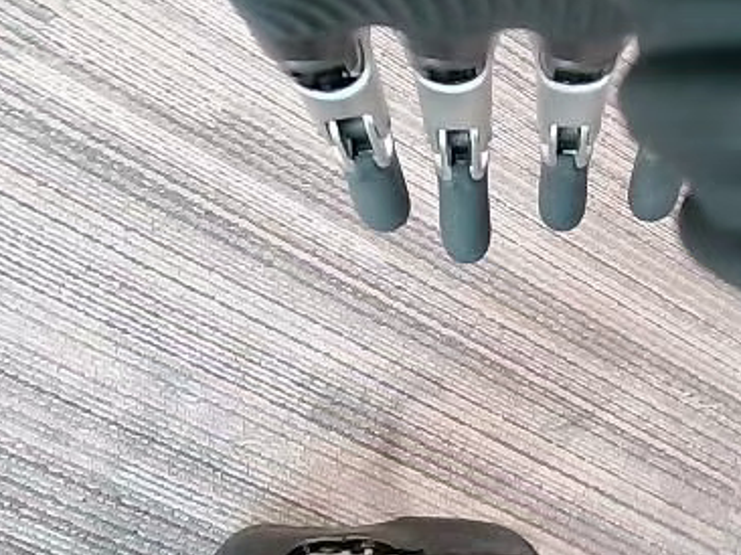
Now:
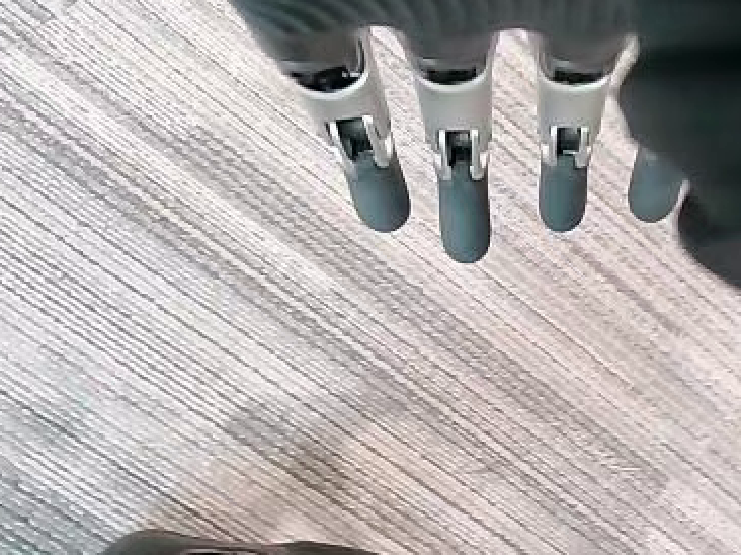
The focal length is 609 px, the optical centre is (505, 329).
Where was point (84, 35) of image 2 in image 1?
[90, 29]
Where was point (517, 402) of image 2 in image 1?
[590, 352]
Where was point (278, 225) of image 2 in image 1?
[322, 203]
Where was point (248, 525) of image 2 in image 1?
[348, 509]
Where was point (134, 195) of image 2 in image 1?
[174, 192]
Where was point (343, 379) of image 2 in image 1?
[414, 353]
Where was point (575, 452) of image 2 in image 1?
[656, 395]
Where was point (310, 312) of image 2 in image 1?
[370, 289]
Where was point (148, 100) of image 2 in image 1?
[169, 89]
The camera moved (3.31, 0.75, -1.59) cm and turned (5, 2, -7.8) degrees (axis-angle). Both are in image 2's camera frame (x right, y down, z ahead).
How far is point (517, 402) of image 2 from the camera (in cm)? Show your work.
In image 1: (590, 352)
Lens distortion: small
Corrected for the turn = (590, 352) rotated by (-5, -2, 7.8) degrees = (562, 415)
Shift in x = 562 - 517 = 45 px
Pixels from centre = 562 - 505 = 57 px
Depth = (focal length * move right - pixels from centre * move ahead) / shift = (609 * 3.31 - 57 * (-1.59)) / 45 = (2015.79 - (-90.63)) / 45 = 2106.42 / 45 = 46.8 cm
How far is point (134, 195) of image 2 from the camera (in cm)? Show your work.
In image 1: (174, 192)
Lens distortion: small
Corrected for the turn = (174, 192) rotated by (-5, -2, 7.8) degrees = (171, 200)
Shift in x = 171 - 134 = 37 px
Pixels from centre = 171 - 505 = -334 px
Depth = (focal length * move right - pixels from centre * move ahead) / shift = (609 * 3.31 - (-334) * (-1.59)) / 37 = (2015.79 - 531.06) / 37 = 1484.73 / 37 = 40.1 cm
